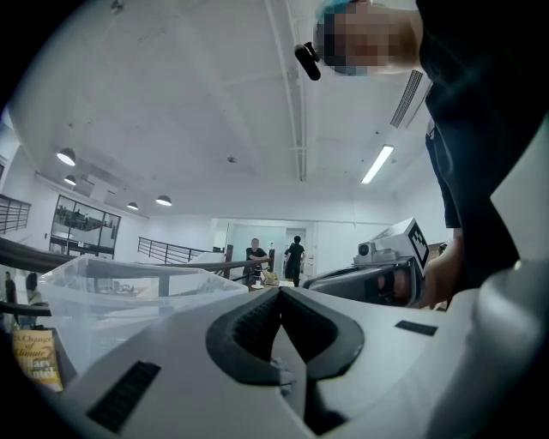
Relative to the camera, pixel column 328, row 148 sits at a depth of 2.554 meters.
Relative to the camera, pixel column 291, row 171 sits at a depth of 3.681 meters.
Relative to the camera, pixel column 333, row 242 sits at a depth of 3.255 meters.
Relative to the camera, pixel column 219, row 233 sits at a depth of 5.424 meters.
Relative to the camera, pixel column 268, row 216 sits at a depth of 3.675 meters.
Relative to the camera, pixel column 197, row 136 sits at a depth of 2.474 meters.
